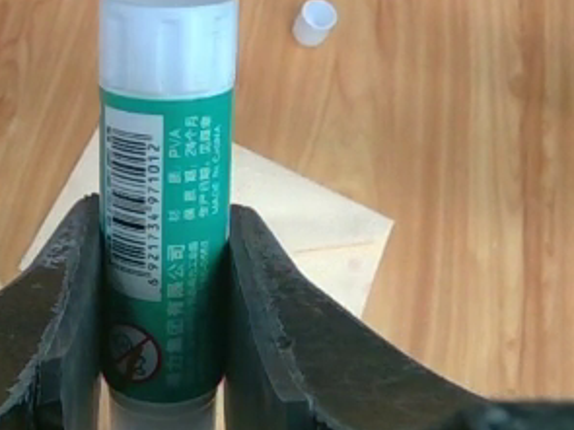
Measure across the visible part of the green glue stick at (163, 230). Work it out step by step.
True size: about 1.7 cm
Edge pixels: (104, 230), (226, 230)
Size in the image = 226 - 104 = 122 px
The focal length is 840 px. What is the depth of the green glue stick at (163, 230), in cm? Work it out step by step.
Depth = focal length * true size / size in the image = 840 * 1.7 / 122 = 11.7 cm
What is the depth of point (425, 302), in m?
0.431
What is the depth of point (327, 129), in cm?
46.6
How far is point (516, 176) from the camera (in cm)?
47.7
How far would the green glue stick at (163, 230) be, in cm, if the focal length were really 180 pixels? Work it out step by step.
Depth = focal length * true size / size in the image = 180 * 1.7 / 122 = 2.5 cm
